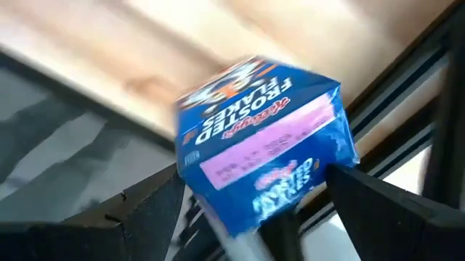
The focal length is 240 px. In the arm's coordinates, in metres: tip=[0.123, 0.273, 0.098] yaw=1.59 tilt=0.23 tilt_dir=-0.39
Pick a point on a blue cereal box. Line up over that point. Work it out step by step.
Blue cereal box: at (265, 170)
Where the gripper would land: (260, 170)
Offset right in the image ≈ 0.002 m
Offset up in the image ≈ 0.010 m
Image right, in the arm's axes = (cos(yaw), sin(yaw)) = (cos(1.59), sin(1.59)) = (-0.019, 1.000)
Image up, in the arm's axes = (-sin(yaw), cos(yaw)) = (-1.000, -0.019)
Move = offset right * image right + offset up * image up = 0.002 * (-0.019, 1.000) + 0.010 * (-1.000, -0.019) = (-0.010, 0.002) m
New position = tip + move = (0.123, 0.273) + (-0.010, 0.002) = (0.113, 0.275) m
Length of the move = sqrt((-0.010)^2 + 0.002^2) = 0.010 m
Lined up before moving (within 0.02 m)? 0.010 < 0.02, so yes
